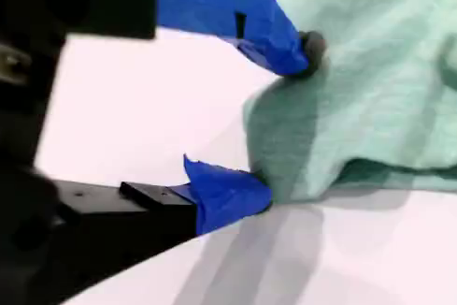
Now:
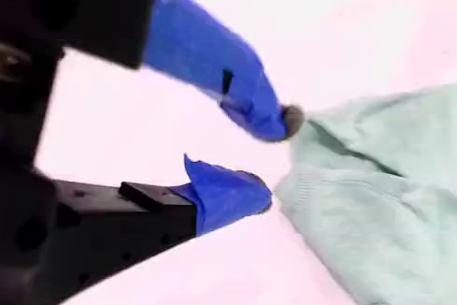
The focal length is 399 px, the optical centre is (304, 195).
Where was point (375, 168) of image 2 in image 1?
out of view
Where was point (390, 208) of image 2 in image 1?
out of view
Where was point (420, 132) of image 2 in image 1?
out of view
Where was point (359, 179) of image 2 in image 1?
out of view
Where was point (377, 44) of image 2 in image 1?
out of view
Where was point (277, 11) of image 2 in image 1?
out of view
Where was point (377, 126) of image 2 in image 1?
out of view
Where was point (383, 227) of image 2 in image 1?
out of view
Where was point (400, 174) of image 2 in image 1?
out of view
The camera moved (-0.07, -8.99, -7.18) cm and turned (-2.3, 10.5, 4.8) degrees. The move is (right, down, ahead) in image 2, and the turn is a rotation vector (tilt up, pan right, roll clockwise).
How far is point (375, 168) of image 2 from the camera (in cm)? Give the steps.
Match in image 1: out of view, so can't triangulate
Estimated depth ≈ 20.7 cm
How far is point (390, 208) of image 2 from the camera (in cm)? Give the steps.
Match in image 1: out of view, so can't triangulate
Estimated depth ≈ 18.3 cm
